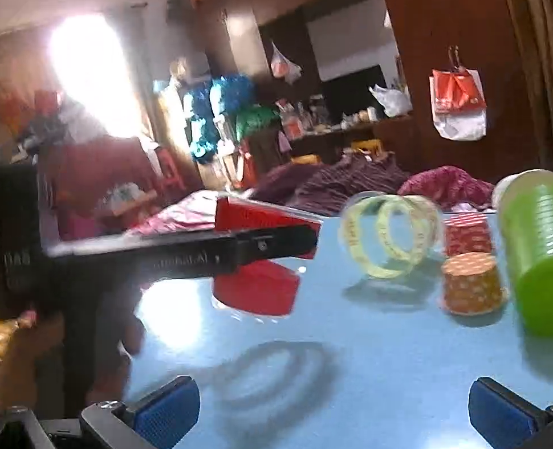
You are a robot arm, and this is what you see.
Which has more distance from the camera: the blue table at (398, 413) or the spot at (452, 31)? The spot at (452, 31).
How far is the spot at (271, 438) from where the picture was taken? Roughly 0.21 m.
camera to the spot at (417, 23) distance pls Roughly 2.38 m.
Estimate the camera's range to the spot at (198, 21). Roughly 3.84 m.
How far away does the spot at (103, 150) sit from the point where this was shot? Roughly 3.04 m.
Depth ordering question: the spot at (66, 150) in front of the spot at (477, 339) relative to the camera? No.
